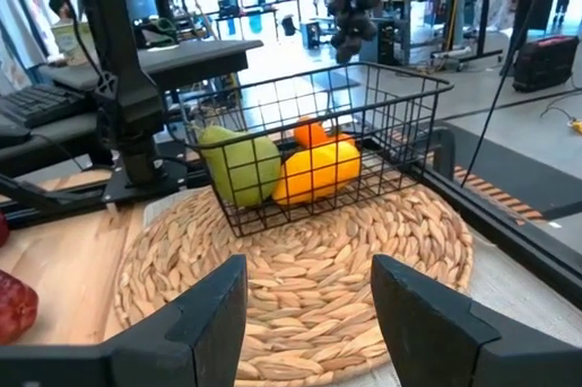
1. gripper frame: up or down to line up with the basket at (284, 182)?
Down.
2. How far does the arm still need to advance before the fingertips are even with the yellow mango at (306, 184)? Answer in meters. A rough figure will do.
0.29m.
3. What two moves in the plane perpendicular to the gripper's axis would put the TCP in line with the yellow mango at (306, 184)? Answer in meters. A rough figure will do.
Right by 0.02m / down by 0.06m.
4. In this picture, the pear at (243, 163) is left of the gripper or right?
Left.
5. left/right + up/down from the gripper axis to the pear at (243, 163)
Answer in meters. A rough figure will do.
Left by 0.05m / down by 0.03m.
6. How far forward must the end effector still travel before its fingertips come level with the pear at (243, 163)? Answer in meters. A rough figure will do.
0.26m.
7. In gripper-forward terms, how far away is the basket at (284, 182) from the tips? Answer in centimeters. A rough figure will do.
28cm.
